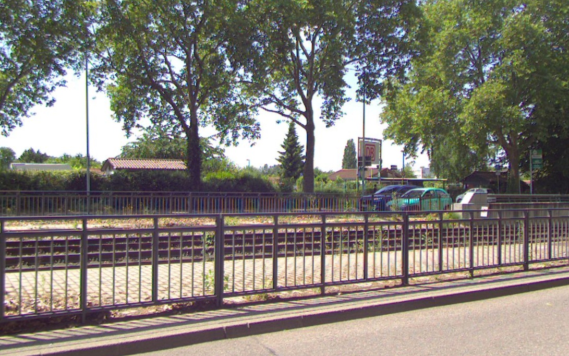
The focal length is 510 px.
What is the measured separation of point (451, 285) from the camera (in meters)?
7.04

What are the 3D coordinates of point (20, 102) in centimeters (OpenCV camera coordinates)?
(-1566, -428, 2902)

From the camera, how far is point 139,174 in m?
30.0

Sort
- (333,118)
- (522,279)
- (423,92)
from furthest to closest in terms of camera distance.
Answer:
(423,92) > (333,118) > (522,279)

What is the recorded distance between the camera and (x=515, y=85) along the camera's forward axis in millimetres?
47031

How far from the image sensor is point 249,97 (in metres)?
40.0

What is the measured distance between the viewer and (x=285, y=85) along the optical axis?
40.2 meters

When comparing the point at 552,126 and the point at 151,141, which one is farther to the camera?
the point at 552,126

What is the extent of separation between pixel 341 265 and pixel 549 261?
4.01 m

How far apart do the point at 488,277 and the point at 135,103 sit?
32995 millimetres

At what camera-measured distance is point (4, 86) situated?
25.8 meters

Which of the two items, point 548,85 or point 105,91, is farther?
point 548,85

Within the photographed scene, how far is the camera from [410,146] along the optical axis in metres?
54.5

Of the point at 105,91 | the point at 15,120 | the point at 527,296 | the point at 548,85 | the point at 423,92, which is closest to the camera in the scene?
the point at 527,296

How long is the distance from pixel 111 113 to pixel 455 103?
2984 cm

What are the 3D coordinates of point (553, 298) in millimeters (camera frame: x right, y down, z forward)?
(3507, 1516, 7133)

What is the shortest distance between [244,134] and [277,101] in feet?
15.4

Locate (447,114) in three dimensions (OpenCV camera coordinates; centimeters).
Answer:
(1441, -546, 4766)

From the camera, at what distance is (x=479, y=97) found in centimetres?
4409

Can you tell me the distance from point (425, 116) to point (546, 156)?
1594 centimetres

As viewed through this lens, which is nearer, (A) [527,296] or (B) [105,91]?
(A) [527,296]

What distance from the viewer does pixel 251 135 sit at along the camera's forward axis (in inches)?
1617

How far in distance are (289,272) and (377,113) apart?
53.3 metres
